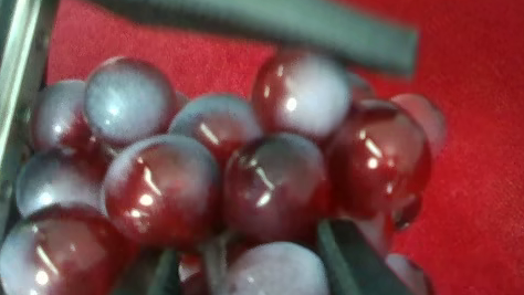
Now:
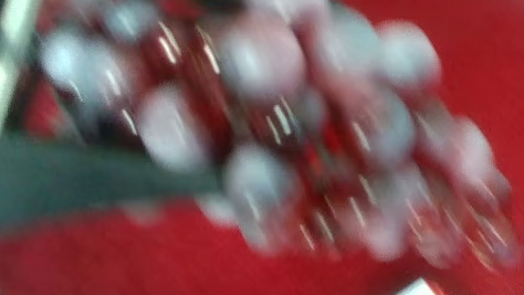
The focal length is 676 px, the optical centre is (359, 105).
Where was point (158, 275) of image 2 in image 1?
out of view
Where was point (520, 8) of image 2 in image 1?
out of view
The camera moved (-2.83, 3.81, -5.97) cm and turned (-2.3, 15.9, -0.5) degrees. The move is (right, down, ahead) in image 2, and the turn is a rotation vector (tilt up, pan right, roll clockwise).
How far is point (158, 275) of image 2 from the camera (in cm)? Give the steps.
Same point in image 1: out of view, so can't triangulate
Depth by eye ≈ 48.7 cm
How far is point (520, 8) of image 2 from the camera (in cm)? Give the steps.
Same point in image 1: out of view, so can't triangulate
Depth by eye ≈ 47.8 cm
